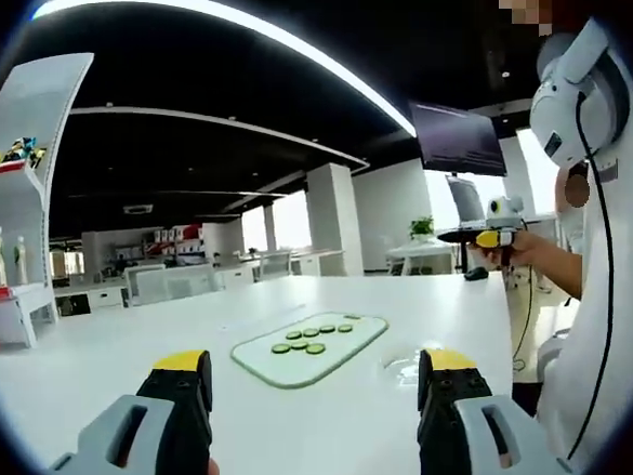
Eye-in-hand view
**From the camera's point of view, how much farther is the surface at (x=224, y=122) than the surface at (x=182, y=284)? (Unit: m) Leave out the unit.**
1.45

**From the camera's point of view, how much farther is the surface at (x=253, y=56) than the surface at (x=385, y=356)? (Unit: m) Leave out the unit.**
1.42

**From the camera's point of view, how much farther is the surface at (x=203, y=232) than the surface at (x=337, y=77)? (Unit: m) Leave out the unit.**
3.62

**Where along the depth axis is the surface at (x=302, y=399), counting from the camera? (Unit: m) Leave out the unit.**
0.23

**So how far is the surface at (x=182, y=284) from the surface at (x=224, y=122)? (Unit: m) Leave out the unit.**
2.27

